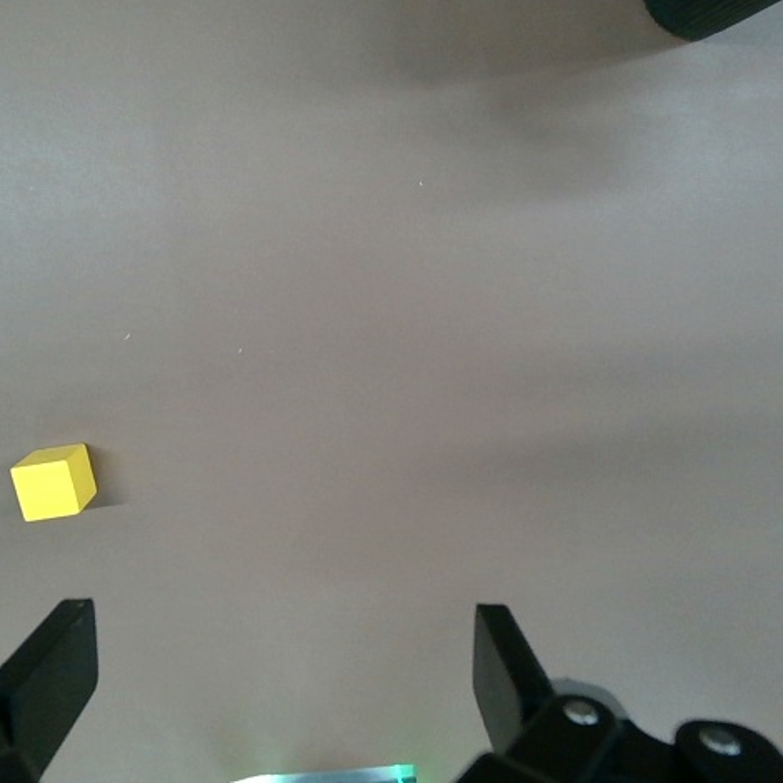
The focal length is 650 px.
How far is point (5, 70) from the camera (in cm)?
51.7
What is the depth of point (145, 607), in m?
0.624
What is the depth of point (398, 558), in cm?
61.8
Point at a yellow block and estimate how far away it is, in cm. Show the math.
Pixel: (54, 482)
Endpoints: (17, 491), (91, 474)
Apparent size = sqrt((91 - 17)^2 + (491 - 474)^2) = 76 px
Real size ≈ 6.1 cm
Distance = focal length * real size / apparent size = 650 * 6.1 / 76 = 52.2 cm
